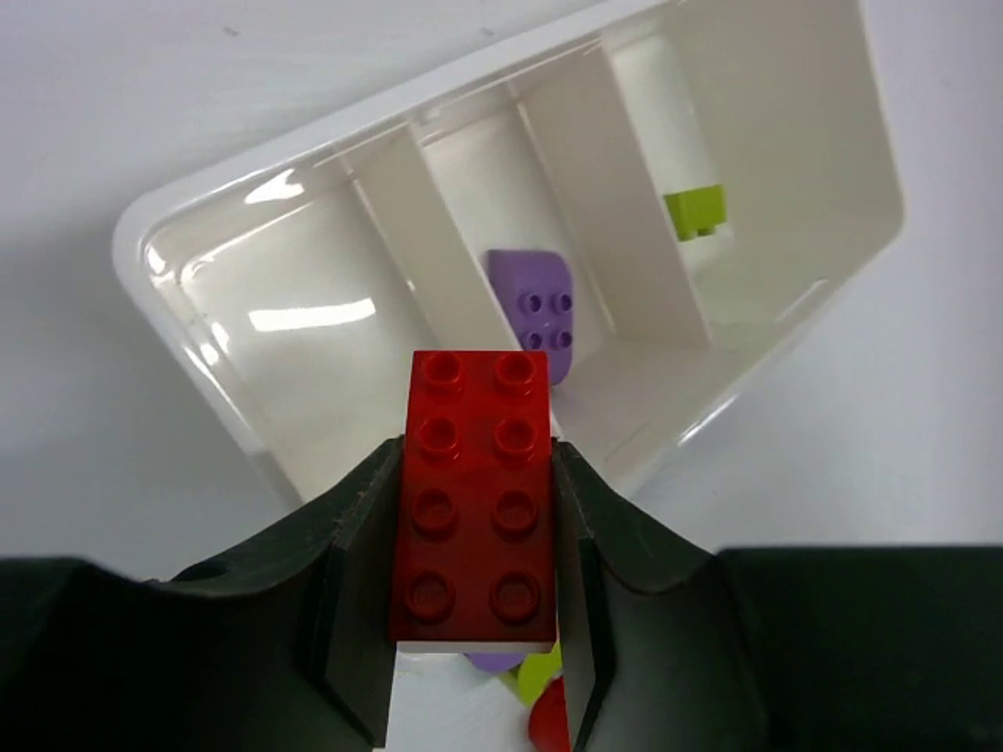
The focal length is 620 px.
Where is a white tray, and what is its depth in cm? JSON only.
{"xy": [149, 235], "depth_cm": 13.0}
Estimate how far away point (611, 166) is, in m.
0.252
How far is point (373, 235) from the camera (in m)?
0.246
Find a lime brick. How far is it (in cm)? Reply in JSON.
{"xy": [698, 209], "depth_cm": 29.8}
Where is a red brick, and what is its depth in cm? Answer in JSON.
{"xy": [475, 533], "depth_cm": 12.2}
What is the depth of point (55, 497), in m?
0.200
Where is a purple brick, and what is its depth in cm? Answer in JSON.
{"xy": [533, 306], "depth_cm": 26.2}
